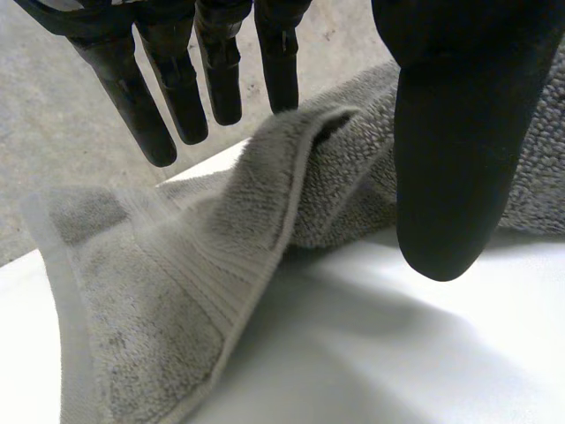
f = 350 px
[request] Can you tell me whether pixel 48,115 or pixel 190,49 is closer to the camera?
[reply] pixel 48,115
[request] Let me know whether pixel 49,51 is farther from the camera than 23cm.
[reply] yes
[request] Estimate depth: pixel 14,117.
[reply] around 44.0cm
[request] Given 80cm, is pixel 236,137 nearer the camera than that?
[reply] yes
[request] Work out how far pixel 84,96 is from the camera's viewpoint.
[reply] around 47.8cm
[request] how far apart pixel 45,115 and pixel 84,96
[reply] around 5.5cm
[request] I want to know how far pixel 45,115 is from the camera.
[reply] around 45.7cm
